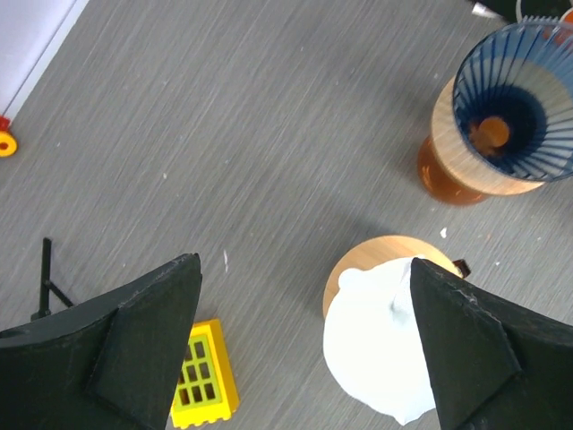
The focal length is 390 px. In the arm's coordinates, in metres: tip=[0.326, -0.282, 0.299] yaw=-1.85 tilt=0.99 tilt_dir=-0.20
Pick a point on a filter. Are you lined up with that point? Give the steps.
Filter: pixel (538, 90)
Going straight down, the gripper lands at: (338, 261)
Error right in the picture: about 0.146 m
Error up in the picture: about 0.118 m
Picture right, in the arm's axes = (cos(yaw), sin(yaw)) = (cos(-1.85), sin(-1.85)) = (-0.276, -0.961)
Picture up, in the arm's axes = (-sin(yaw), cos(yaw)) = (0.961, -0.276)
Move = error right * picture right + error up * picture up = 0.146 * (-0.276, -0.961) + 0.118 * (0.961, -0.276) = (0.073, -0.173) m
Goal = tip + move = (0.326, -0.282) + (0.073, -0.173) = (0.399, -0.455) m
Distance to move = sqrt(0.073^2 + (-0.173)^2) = 0.188 m
Lined up (within 0.02 m)? 0.188 >= 0.02, so no
